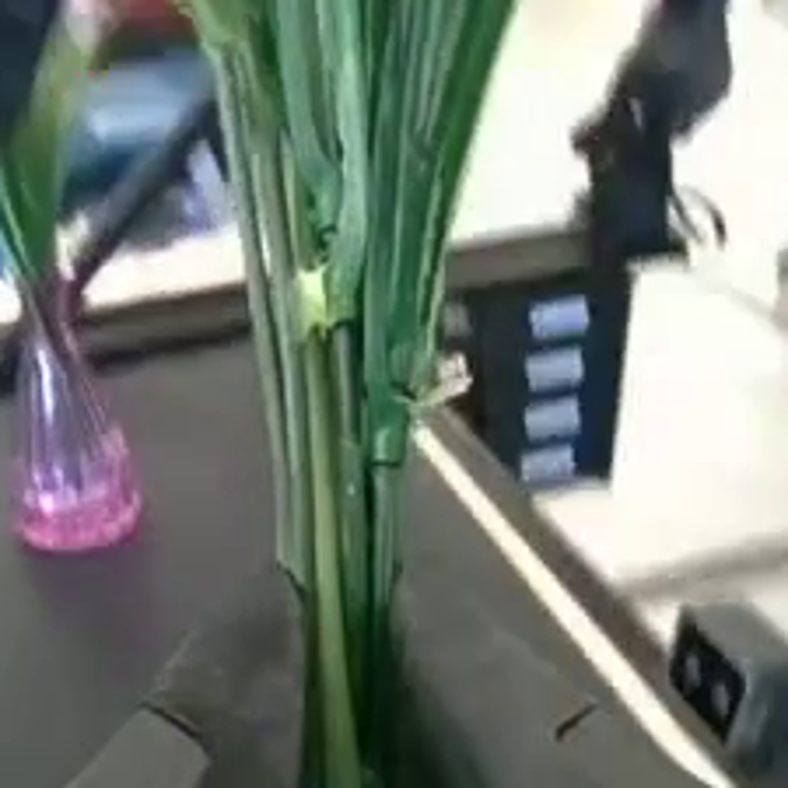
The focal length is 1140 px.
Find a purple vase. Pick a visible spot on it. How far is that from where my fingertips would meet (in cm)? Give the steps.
Where the fingertips would meet: at (333, 628), depth ≈ 11.0 cm
Purple vase: at (75, 485), depth ≈ 58.8 cm
Forward = object depth - fingertip depth = 58.8 - 11.0 = 47.8 cm
Right of the fingertips ≈ -8.9 cm
Down from the fingertips ≈ 1.0 cm
Distance = √(forward² + right² + down²) = √(47.8² + (-8.9)² + 1.0²) = 48.6 cm
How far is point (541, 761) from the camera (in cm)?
6.8
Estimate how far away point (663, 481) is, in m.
2.231
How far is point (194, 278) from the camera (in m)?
0.865
